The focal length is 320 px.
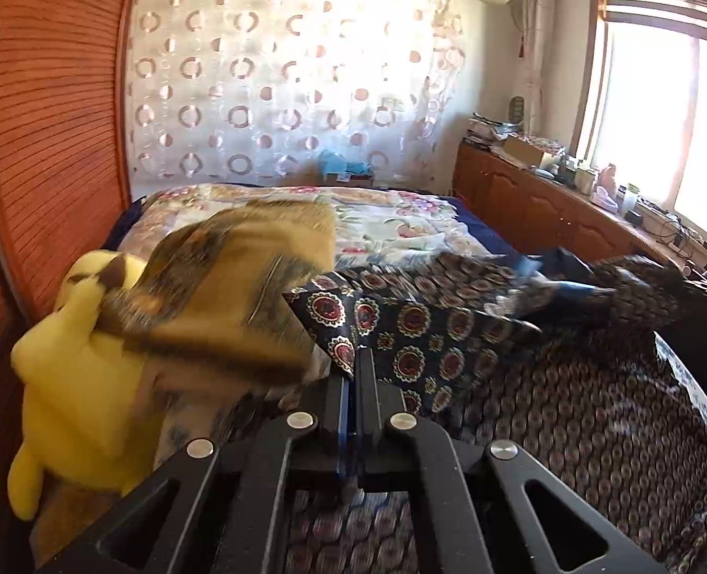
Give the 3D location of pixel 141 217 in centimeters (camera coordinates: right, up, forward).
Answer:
(-71.1, 22.9, 90.1)

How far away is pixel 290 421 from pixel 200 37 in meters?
2.07

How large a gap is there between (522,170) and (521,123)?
22.40 inches

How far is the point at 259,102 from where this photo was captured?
1.61m

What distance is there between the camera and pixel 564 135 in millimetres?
1568

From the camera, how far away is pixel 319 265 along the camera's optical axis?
0.956 ft

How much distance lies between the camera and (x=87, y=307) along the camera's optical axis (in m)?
0.31

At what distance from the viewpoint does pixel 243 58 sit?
1.44 m

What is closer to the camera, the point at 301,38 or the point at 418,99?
the point at 301,38

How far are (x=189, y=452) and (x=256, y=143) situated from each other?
1.99m

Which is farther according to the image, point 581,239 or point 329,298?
point 581,239

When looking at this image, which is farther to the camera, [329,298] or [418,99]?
[418,99]

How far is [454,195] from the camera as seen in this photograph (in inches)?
87.21

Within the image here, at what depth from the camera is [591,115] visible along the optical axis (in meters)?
1.37

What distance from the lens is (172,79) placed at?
138.1 centimetres

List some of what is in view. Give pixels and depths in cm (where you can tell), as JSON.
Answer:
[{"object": "mustard-gold patterned cloth", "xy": [234, 282], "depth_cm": 25.5}, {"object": "dark navy patterned garment", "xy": [543, 398]}, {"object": "cluttered sideboard", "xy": [569, 210], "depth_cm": 131.2}, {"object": "yellow plush toy", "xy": [78, 376]}]

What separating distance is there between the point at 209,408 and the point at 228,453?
0.521ft

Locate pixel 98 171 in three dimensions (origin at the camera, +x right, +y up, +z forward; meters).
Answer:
(-0.773, 0.345, 0.708)
